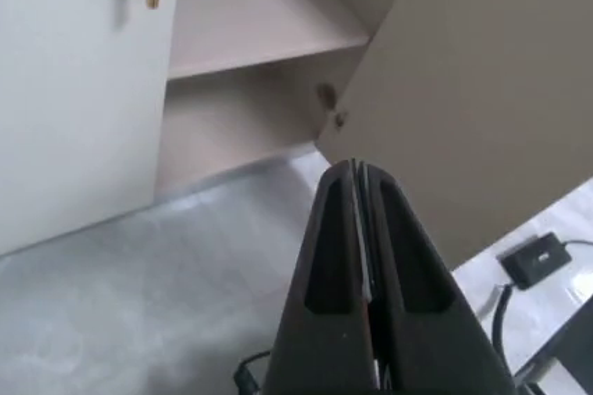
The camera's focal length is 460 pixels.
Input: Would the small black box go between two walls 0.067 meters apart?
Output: No.
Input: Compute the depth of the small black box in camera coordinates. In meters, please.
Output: 1.22 meters.
